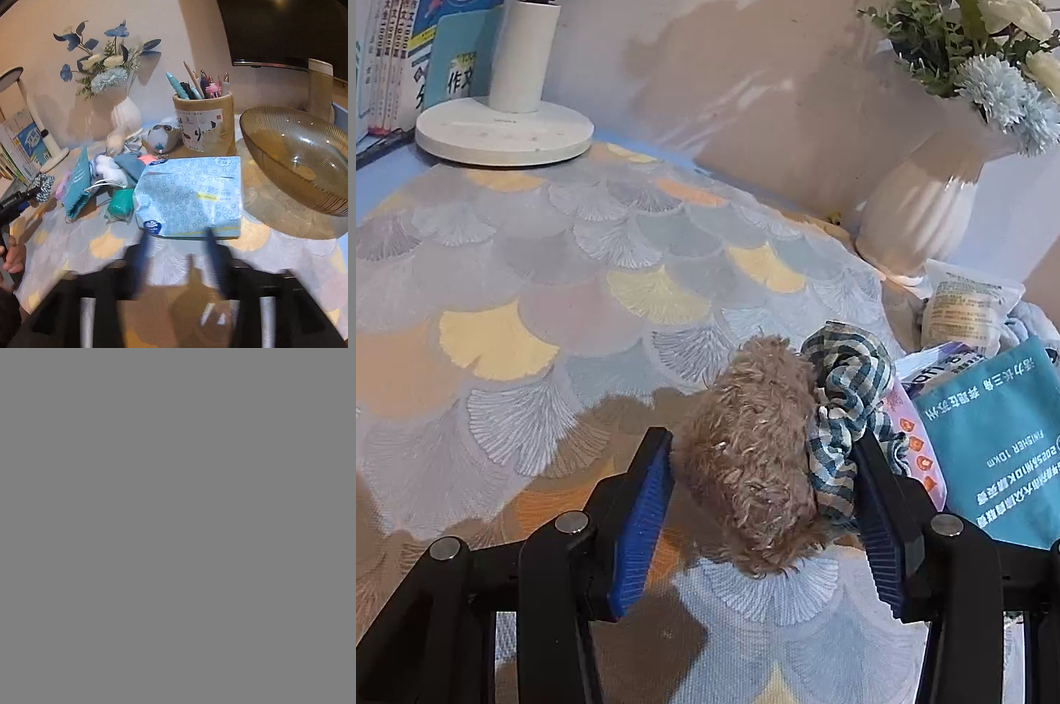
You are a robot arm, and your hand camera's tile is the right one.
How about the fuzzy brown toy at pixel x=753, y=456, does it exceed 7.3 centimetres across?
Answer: No
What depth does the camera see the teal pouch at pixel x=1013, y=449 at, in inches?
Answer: 6.7
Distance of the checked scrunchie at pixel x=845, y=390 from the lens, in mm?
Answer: 116
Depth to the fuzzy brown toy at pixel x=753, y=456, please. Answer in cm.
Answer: 10.0
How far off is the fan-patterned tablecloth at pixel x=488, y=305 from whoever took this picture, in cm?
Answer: 17.1
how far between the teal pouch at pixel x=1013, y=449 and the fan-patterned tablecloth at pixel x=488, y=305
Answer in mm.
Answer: 245
